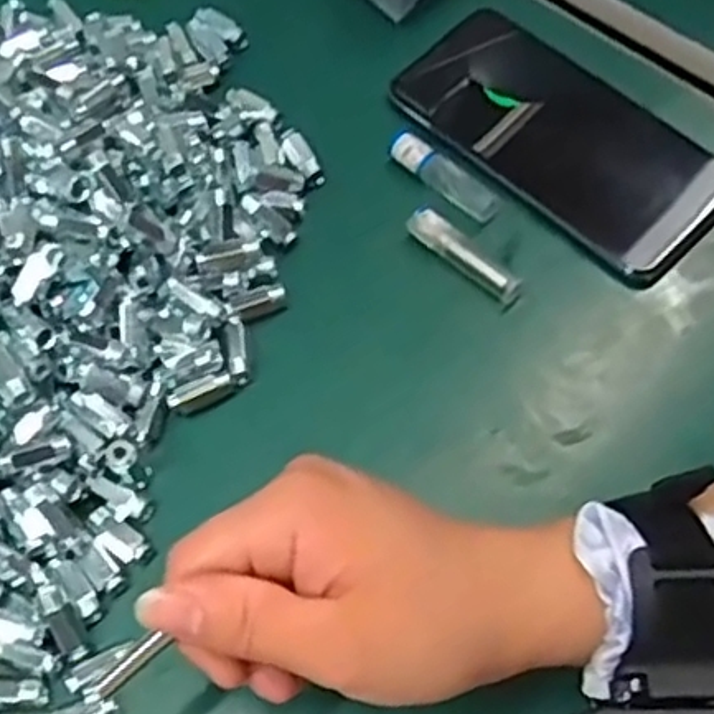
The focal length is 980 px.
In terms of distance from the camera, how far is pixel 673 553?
0.975 feet

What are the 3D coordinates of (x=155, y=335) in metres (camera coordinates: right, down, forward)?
(-0.085, -0.009, 0.412)

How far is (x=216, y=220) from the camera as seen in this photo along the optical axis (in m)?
0.430

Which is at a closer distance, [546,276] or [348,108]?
[546,276]

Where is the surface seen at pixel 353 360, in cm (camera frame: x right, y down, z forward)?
(-0.1, 0.2, 41.8)

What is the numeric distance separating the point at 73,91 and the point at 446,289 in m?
0.188

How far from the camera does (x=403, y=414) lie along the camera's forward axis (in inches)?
16.11

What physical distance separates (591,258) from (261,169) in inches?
6.02

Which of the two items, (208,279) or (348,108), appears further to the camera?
(348,108)

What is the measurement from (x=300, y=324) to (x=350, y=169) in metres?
0.080

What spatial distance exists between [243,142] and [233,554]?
226 mm

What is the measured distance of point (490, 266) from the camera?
424 mm

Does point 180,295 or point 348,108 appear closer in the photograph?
point 180,295

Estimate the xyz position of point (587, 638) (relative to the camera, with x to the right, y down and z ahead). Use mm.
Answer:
(73, 89, 303)

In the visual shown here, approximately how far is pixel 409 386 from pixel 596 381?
0.077 meters

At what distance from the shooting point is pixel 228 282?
42.1 centimetres

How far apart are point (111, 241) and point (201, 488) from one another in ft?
0.358

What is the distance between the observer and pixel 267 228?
43.5cm

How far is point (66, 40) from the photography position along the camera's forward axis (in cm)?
47.6

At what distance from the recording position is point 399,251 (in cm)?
43.7

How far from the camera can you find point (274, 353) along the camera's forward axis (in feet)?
1.377
